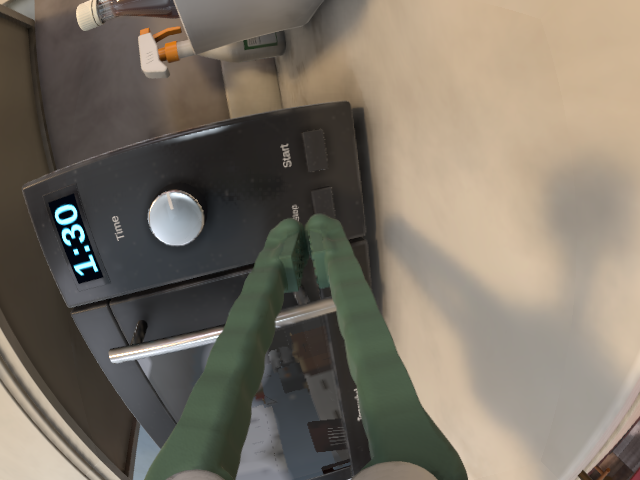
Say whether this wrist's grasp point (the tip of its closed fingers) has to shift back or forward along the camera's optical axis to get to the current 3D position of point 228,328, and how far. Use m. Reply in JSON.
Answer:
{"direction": "back", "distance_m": 0.076}

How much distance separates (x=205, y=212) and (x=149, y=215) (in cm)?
3.9

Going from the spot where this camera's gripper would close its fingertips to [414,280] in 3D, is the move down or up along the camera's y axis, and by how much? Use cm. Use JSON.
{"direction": "down", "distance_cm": 3.0}

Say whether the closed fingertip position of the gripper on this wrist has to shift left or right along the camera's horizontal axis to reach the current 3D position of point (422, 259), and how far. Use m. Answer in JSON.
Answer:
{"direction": "right", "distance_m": 0.077}

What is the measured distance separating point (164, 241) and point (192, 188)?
0.041m

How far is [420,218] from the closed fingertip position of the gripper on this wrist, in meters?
0.080

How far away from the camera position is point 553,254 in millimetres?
105

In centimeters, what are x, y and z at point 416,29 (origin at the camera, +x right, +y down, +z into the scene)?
(5.3, -11.5, 14.7)

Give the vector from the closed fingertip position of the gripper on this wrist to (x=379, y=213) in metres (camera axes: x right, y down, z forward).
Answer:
(0.057, -0.022, 0.097)

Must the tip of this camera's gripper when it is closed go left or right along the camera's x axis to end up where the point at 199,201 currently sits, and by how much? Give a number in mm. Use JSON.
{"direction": "left", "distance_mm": 73}

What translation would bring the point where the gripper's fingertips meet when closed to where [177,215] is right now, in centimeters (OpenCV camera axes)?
(-8.7, -1.6, 2.7)

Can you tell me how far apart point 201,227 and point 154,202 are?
3.6 centimetres

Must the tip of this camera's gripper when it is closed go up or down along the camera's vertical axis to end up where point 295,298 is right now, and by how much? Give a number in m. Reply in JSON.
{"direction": "down", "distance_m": 0.049}

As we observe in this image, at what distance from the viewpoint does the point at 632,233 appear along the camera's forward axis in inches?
2.69

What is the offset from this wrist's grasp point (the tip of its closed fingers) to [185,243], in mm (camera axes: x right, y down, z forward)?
(-84, 2, 35)

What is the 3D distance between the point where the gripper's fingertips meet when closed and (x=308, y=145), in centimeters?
8.6

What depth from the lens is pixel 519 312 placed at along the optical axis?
130 millimetres

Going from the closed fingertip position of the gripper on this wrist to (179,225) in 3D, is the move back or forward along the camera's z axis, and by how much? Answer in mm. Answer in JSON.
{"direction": "forward", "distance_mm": 30}

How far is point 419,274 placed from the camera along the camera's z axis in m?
0.224

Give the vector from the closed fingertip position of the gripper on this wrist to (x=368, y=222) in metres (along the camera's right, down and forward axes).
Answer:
(0.052, -0.016, 0.127)
